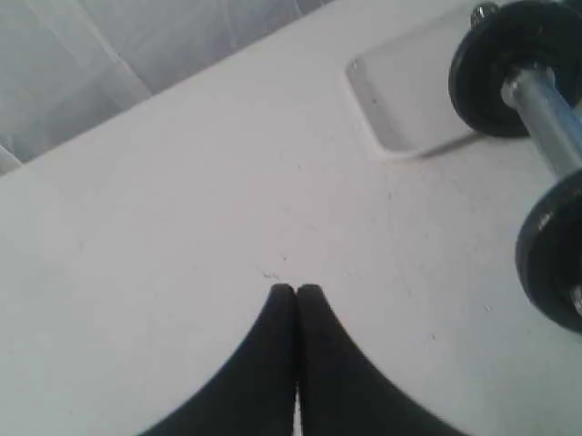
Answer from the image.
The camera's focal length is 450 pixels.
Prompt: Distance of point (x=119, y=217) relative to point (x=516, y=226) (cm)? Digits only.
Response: 35.9

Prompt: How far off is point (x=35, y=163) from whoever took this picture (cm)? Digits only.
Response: 68.2

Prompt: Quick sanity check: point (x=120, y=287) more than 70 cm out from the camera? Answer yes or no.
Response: No

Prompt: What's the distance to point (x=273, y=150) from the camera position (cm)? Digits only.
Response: 43.2

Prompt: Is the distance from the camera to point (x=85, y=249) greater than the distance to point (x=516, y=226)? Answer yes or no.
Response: Yes

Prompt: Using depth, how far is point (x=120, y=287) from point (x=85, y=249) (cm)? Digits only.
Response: 9.0

